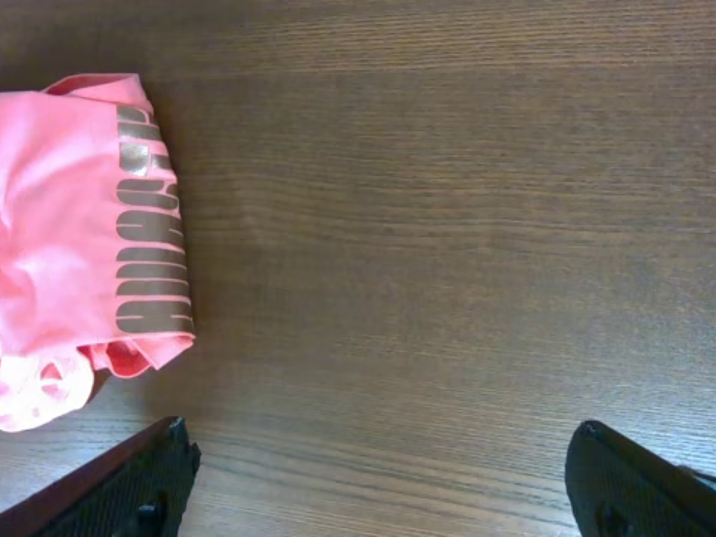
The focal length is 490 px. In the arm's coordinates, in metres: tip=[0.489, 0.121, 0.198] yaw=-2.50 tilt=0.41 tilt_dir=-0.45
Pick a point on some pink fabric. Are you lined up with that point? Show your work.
Pink fabric: pixel (44, 215)
Going straight down, the gripper lands at: (446, 303)
Gap right in the picture: about -0.238 m
Gap up in the picture: about 0.052 m
Picture right, in the arm's axes = (cos(yaw), sin(yaw)) = (cos(-2.50), sin(-2.50)) = (-0.801, -0.598)
Picture up, in the arm's axes = (-sin(yaw), cos(yaw)) = (0.598, -0.801)
Move = gap right * picture right + gap up * picture up = -0.238 * (-0.801, -0.598) + 0.052 * (0.598, -0.801) = (0.222, 0.101) m
Target = tip + move = (0.489, 0.121) + (0.222, 0.101) = (0.711, 0.222) m
Length of the move = sqrt(0.222^2 + 0.101^2) = 0.244 m
Lined up (within 0.02 m)? 0.244 >= 0.02, so no
